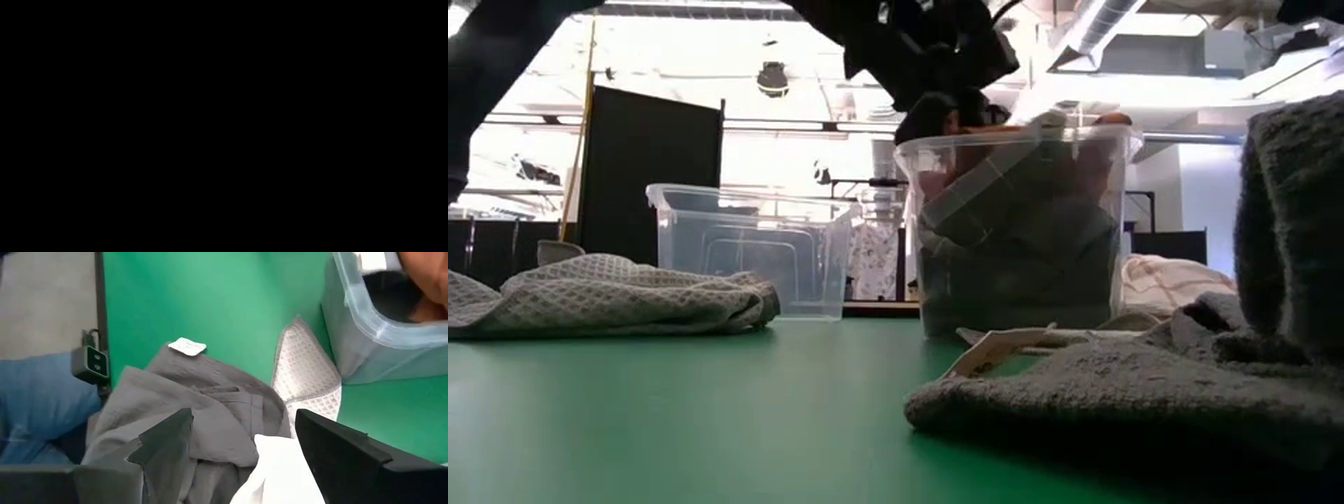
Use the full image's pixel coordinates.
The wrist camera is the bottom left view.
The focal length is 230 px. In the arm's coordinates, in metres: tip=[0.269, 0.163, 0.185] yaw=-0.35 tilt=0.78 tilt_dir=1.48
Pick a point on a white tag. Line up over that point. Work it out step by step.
White tag: at (187, 346)
Where the gripper would land: (268, 446)
Gap right in the picture ≈ -0.114 m
Gap up in the picture ≈ 0.151 m
Picture right, in the arm's axes = (cos(yaw), sin(yaw)) = (cos(-0.35), sin(-0.35)) = (0.939, -0.343)
Picture up, in the arm's axes = (-sin(yaw), cos(yaw)) = (0.343, 0.939)
Move = gap right × picture right + gap up × picture up = -0.114 × (0.939, -0.343) + 0.151 × (0.343, 0.939) = (-0.055, 0.181) m
Goal = tip + move = (0.269, 0.163) + (-0.055, 0.181) = (0.214, 0.344) m
Length of the move = √((-0.055)² + 0.181²) = 0.189 m
Lined up before the move (within 0.02 m)? 0.189 ≥ 0.02, so no
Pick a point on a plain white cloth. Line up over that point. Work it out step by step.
Plain white cloth: at (273, 469)
Where the gripper would land: (268, 446)
Gap right in the picture ≈ 0.003 m
Gap up in the picture ≈ -0.022 m
Picture right, in the arm's axes = (cos(yaw), sin(yaw)) = (cos(-0.35), sin(-0.35)) = (0.939, -0.343)
Picture up, in the arm's axes = (-sin(yaw), cos(yaw)) = (0.343, 0.939)
Move = gap right × picture right + gap up × picture up = 0.003 × (0.939, -0.343) + (-0.022) × (0.343, 0.939) = (-0.005, -0.022) m
Goal = tip + move = (0.269, 0.163) + (-0.005, -0.022) = (0.264, 0.141) m
Length of the move = √((-0.005)² + (-0.022)²) = 0.023 m
Lined up before the move (within 0.02 m)? 0.023 ≥ 0.02, so no
